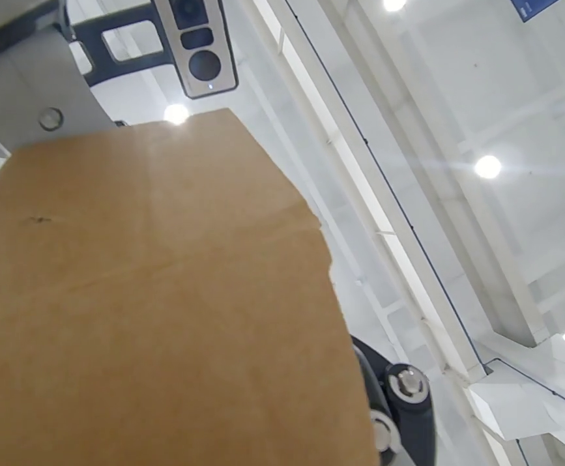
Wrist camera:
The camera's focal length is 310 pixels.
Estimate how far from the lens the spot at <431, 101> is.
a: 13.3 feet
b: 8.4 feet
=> a
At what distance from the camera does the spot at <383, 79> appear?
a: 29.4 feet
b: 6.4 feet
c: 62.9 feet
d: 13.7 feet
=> d
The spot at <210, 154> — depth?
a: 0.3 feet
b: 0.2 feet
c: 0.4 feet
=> a
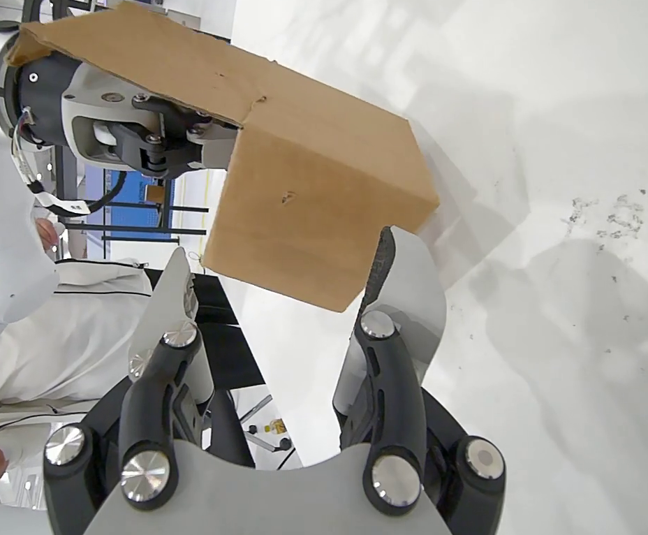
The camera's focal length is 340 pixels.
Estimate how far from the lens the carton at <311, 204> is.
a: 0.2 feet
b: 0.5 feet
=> b
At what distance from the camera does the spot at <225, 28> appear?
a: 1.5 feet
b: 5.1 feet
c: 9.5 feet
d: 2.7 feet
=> c
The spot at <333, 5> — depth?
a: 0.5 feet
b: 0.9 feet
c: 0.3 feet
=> b
